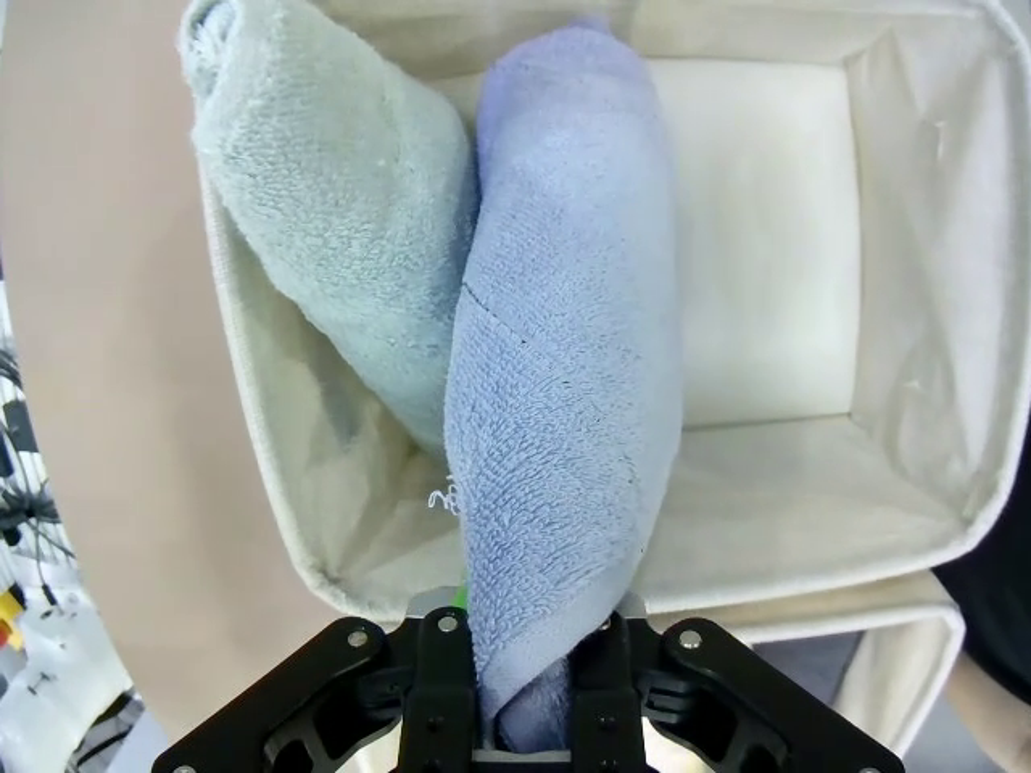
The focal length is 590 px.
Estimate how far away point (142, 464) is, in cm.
35.7
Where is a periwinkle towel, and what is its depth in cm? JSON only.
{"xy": [564, 419], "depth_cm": 11.5}
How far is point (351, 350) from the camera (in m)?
0.20
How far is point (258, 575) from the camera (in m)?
0.38
